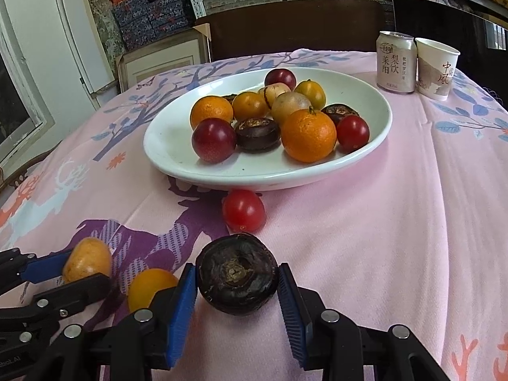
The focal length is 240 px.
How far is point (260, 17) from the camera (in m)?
0.858
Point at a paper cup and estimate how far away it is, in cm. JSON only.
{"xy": [429, 83], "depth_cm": 23.5}
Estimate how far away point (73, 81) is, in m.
1.018
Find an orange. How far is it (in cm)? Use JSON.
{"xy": [307, 133], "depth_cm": 17.0}
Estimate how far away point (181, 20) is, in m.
1.029
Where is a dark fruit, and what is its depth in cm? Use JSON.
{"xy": [237, 271], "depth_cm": 11.2}
